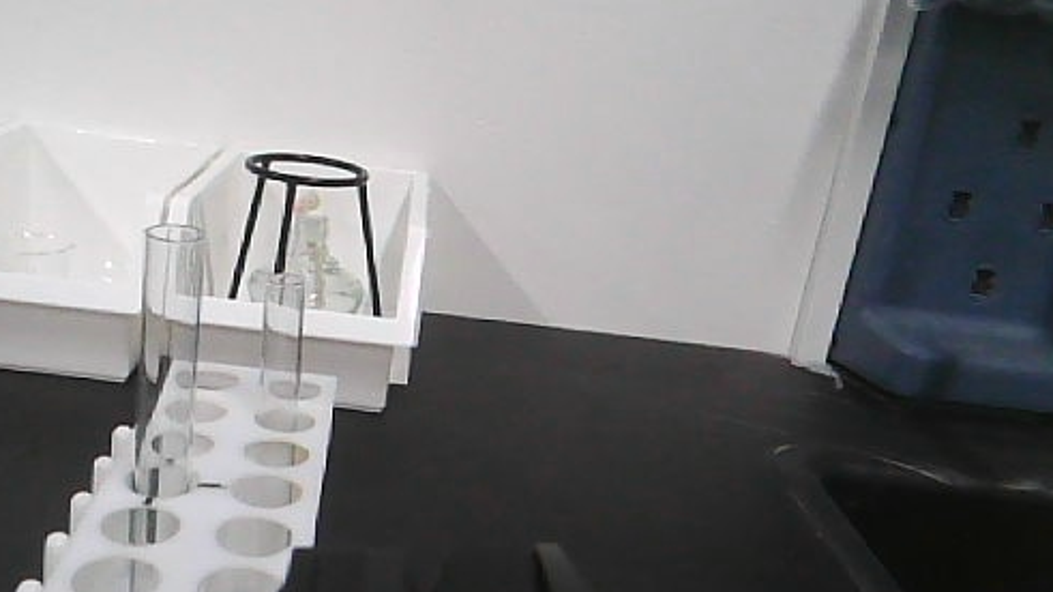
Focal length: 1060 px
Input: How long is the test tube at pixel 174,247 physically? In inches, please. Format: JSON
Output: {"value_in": 3.3}
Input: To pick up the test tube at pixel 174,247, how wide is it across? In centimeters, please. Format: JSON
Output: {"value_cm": 1.7}
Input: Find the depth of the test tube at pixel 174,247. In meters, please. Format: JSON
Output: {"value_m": 0.310}
